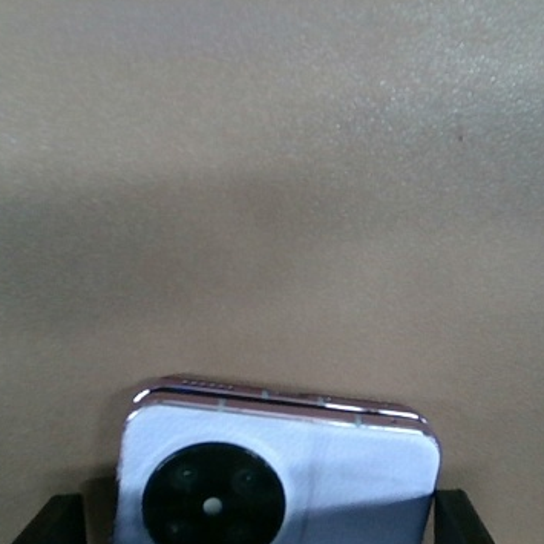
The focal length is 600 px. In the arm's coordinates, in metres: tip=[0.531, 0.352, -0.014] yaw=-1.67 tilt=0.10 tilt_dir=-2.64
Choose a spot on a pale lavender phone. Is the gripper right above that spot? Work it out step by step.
Pale lavender phone: pixel (325, 460)
Spot straight below the gripper: (260, 501)
Gap right in the picture ~ 0.015 m
Gap up in the picture ~ 0.026 m
Picture right, in the arm's axes = (cos(yaw), sin(yaw)) = (cos(-1.67), sin(-1.67)) = (-0.099, -0.995)
Picture up, in the arm's axes = (-sin(yaw), cos(yaw)) = (0.995, -0.099)
Move = gap right * picture right + gap up * picture up = 0.015 * (-0.099, -0.995) + 0.026 * (0.995, -0.099) = (0.024, -0.017) m
New position = tip + move = (0.531, 0.352) + (0.024, -0.017) = (0.555, 0.335) m
Length of the move = sqrt(0.024**2 + (-0.017)**2) = 0.029 m
Lined up (within 0.02 m)? 0.029 >= 0.02, so no
